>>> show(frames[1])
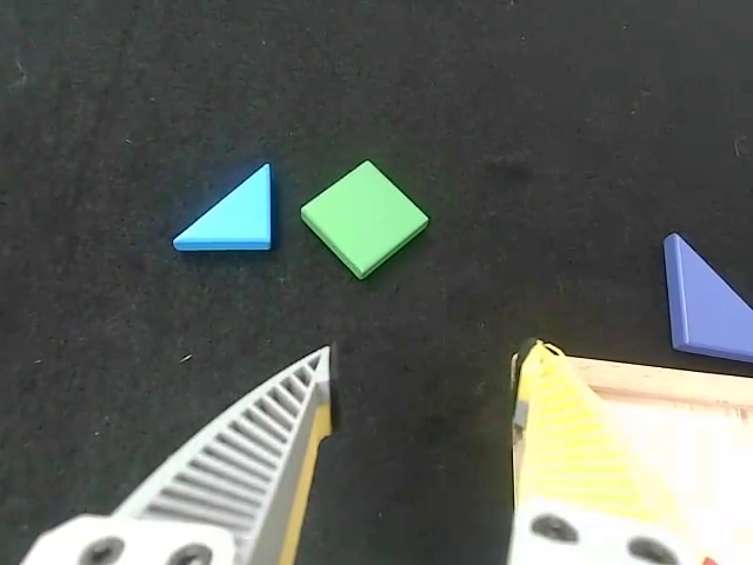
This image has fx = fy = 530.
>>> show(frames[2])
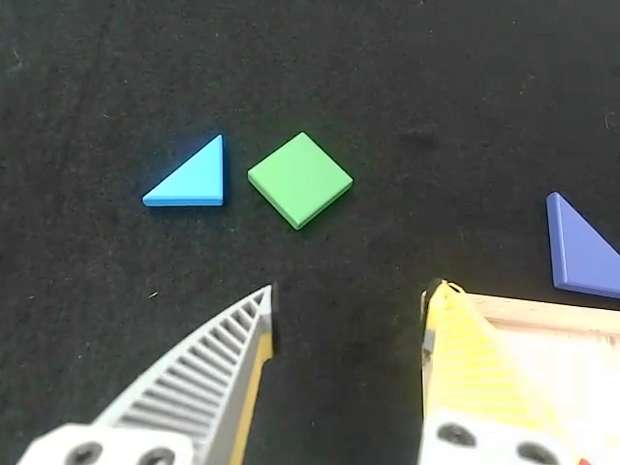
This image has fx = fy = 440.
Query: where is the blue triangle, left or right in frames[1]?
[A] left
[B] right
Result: A
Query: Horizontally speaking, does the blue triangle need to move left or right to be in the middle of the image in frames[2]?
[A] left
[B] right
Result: B
